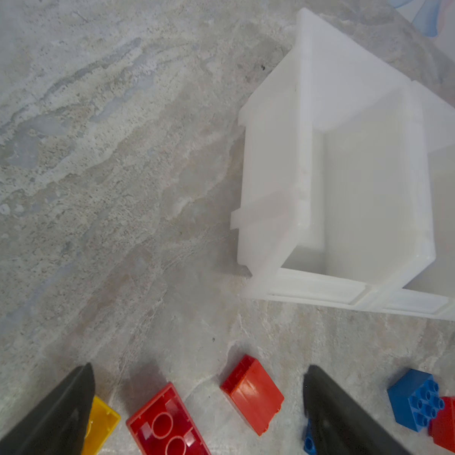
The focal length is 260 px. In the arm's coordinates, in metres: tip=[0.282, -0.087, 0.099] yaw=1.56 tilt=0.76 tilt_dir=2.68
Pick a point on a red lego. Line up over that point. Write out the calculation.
Red lego: pixel (250, 389)
Spot straight below the gripper: (145, 338)
Offset right in the picture ≈ 0.074 m
Offset up in the picture ≈ -0.035 m
Picture right, in the arm's axes = (cos(yaw), sin(yaw)) = (cos(1.56), sin(1.56)) = (0.011, 1.000)
Picture up, in the arm's axes = (-sin(yaw), cos(yaw)) = (-1.000, 0.011)
Move = offset right · picture right + offset up · picture up = 0.074 · (0.011, 1.000) + (-0.035) · (-1.000, 0.011) = (0.036, 0.074) m
Target = tip + move = (0.282, -0.087) + (0.036, 0.074) = (0.318, -0.013) m
Distance to move = √(0.036² + 0.074²) = 0.082 m
Lined up before moving (within 0.02 m)? 0.082 ≥ 0.02, so no
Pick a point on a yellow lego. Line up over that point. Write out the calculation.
Yellow lego: pixel (103, 418)
Spot straight below the gripper: (145, 338)
Offset right in the picture ≈ -0.026 m
Offset up in the picture ≈ -0.034 m
Picture right, in the arm's axes = (cos(yaw), sin(yaw)) = (cos(1.56), sin(1.56)) = (0.011, 1.000)
Picture up, in the arm's axes = (-sin(yaw), cos(yaw)) = (-1.000, 0.011)
Move = offset right · picture right + offset up · picture up = -0.026 · (0.011, 1.000) + (-0.034) · (-1.000, 0.011) = (0.034, -0.026) m
Target = tip + move = (0.282, -0.087) + (0.034, -0.026) = (0.316, -0.113) m
Distance to move = √(0.034² + (-0.026)²) = 0.043 m
Lined up before moving (within 0.02 m)? 0.043 ≥ 0.02, so no
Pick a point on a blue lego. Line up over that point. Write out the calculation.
Blue lego: pixel (417, 403)
Spot straight below the gripper: (145, 338)
Offset right in the picture ≈ 0.256 m
Offset up in the picture ≈ -0.069 m
Picture right, in the arm's axes = (cos(yaw), sin(yaw)) = (cos(1.56), sin(1.56)) = (0.011, 1.000)
Picture up, in the arm's axes = (-sin(yaw), cos(yaw)) = (-1.000, 0.011)
Move = offset right · picture right + offset up · picture up = 0.256 · (0.011, 1.000) + (-0.069) · (-1.000, 0.011) = (0.072, 0.255) m
Target = tip + move = (0.282, -0.087) + (0.072, 0.255) = (0.354, 0.168) m
Distance to move = √(0.072² + 0.255²) = 0.265 m
Lined up before moving (within 0.02 m)? 0.265 ≥ 0.02, so no
